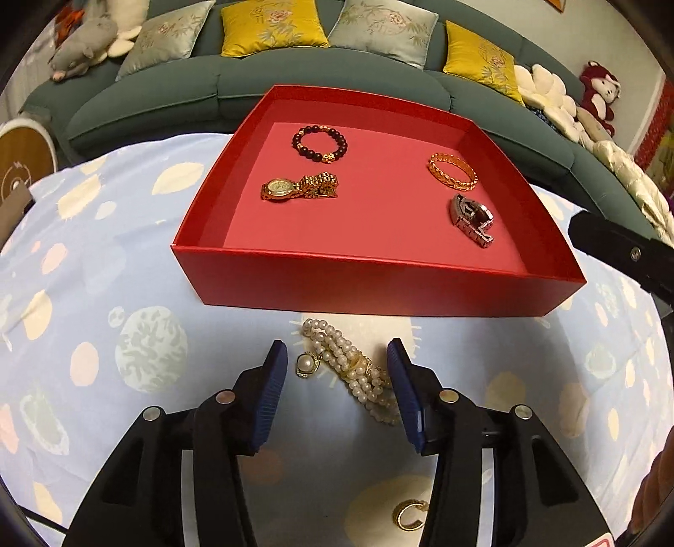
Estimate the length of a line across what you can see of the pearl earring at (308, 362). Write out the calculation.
True span ≈ 1.3 cm
Edges: (305, 378), (310, 352)
Span in pixels = √((310 - 305)² + (378 - 352)²) = 26 px
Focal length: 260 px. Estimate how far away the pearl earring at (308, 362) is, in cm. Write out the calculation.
Distance from the camera = focal length · true span / span in pixels = 260 · 1.3 / 26 = 13.0 cm
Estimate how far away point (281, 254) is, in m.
0.094
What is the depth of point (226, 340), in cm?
12.2
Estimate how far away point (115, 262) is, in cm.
13.4
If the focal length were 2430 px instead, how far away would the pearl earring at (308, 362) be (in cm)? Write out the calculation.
Distance from the camera = focal length · true span / span in pixels = 2430 · 1.3 / 26 = 121.5 cm
